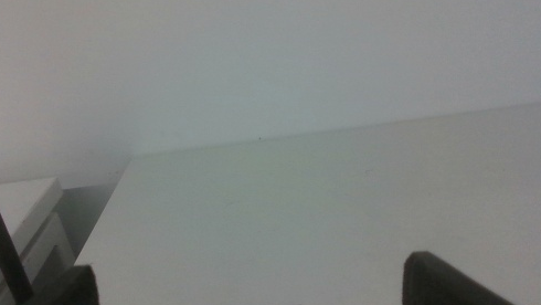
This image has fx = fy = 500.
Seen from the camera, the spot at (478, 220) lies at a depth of 0.431 m.
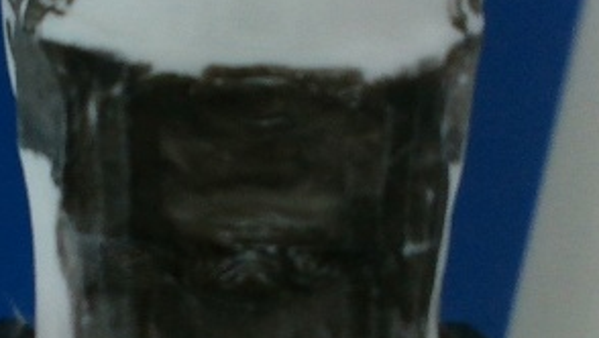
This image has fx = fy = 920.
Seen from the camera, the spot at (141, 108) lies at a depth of 0.079 m.
